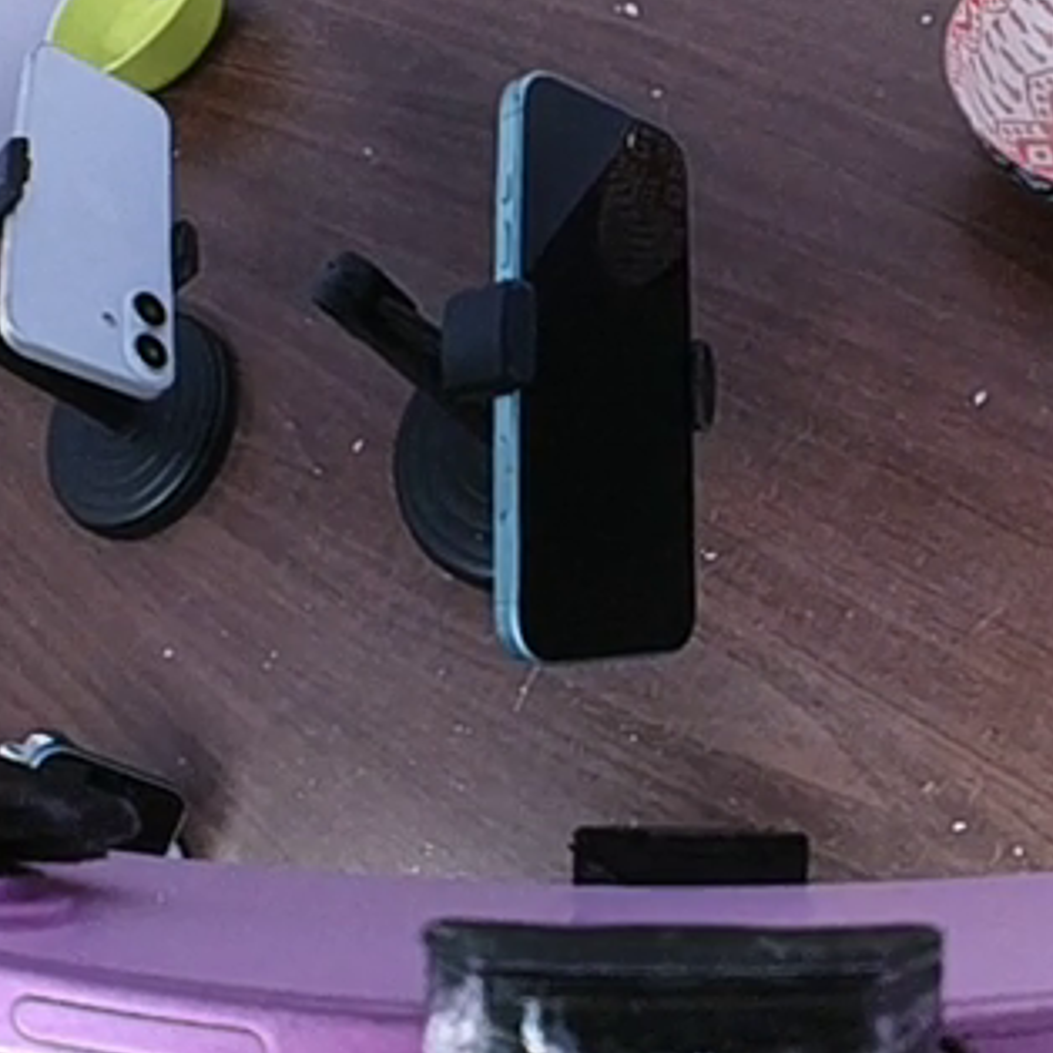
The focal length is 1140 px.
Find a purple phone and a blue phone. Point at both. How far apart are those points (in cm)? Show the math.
Purple phone: at (186, 974), depth ≈ 6.3 cm
Blue phone: at (595, 444), depth ≈ 28.0 cm
Gap across the image ≈ 3.9 cm
Depth gap = 28.0 - 6.3 = 21.7 cm
Total distance = √(gap across the image² + depth gap²) = √(3.9² + 21.7²) = 22.0 cm
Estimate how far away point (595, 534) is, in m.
0.277
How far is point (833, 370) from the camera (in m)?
0.421
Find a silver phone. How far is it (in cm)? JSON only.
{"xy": [88, 233], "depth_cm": 36.4}
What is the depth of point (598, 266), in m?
0.285
